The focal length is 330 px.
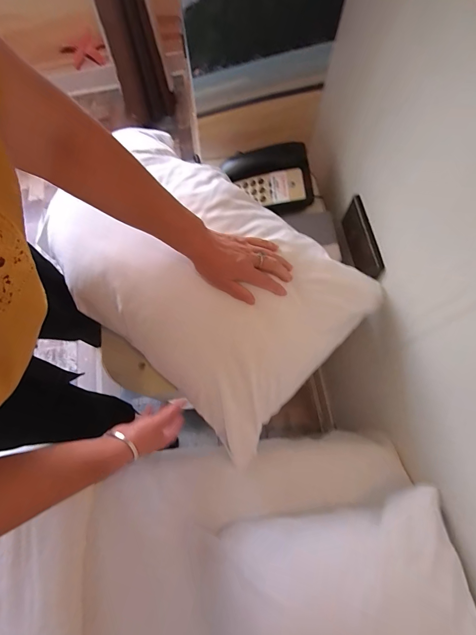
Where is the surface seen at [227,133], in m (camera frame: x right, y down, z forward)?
(-0.036, -0.500, 0.902)

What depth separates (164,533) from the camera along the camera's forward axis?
22.98 inches

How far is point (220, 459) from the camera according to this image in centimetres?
69.8

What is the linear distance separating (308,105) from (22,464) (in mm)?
938

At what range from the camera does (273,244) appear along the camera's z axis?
549 millimetres

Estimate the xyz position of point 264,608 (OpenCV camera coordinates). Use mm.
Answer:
(33, 406, 457)

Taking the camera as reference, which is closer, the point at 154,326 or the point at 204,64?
the point at 154,326

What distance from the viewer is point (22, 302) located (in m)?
0.300

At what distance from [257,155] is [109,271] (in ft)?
1.568

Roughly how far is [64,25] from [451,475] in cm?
241.4

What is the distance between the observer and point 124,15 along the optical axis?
4.207 feet

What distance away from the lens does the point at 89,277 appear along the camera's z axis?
560 millimetres

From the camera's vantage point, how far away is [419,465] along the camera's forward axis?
26.13 inches

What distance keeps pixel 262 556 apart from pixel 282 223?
54.8cm

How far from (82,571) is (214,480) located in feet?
0.930

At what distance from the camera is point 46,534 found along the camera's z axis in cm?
56.8

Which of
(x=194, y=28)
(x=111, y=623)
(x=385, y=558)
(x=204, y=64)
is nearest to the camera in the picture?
(x=385, y=558)

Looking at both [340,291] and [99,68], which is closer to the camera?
[340,291]

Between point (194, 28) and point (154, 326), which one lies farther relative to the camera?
point (194, 28)

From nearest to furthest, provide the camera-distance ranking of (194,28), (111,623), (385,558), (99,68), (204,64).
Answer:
(385,558), (111,623), (194,28), (204,64), (99,68)

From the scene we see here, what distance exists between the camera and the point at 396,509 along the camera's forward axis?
526 mm

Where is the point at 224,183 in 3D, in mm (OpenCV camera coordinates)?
(-31, -251, 618)

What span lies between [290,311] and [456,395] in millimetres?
313
